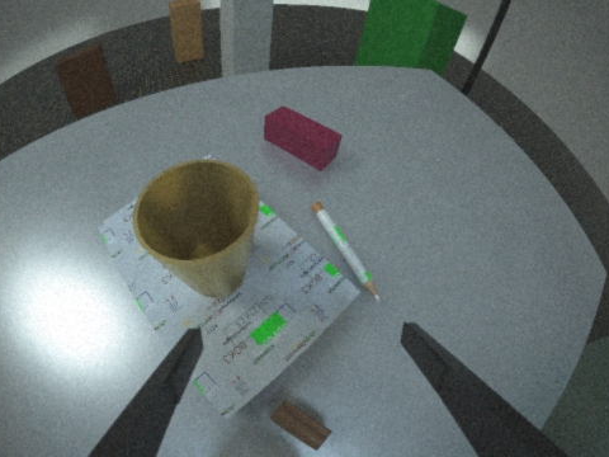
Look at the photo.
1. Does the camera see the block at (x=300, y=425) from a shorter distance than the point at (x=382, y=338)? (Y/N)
Y
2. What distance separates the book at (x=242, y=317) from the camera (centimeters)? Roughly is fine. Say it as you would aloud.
Nineteen centimetres
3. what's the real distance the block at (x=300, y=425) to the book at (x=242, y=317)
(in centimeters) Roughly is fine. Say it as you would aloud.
Nine centimetres
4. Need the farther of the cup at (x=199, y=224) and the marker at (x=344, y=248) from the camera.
The marker
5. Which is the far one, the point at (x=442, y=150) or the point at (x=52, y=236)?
The point at (x=442, y=150)
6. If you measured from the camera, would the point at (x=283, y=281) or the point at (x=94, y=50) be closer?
The point at (x=283, y=281)
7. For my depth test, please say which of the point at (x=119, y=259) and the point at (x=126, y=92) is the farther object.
The point at (x=126, y=92)
